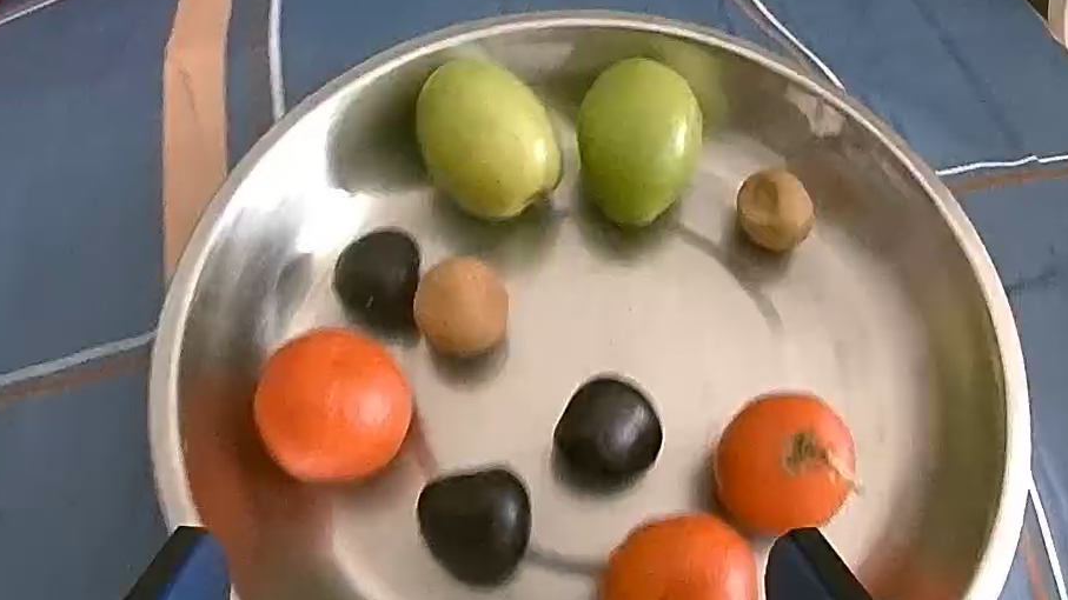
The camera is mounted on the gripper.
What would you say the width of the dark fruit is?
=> 2.6 centimeters.
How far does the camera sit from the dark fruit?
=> 16.0 centimeters.
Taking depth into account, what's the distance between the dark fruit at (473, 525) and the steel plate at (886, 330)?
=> 13.5 centimeters.
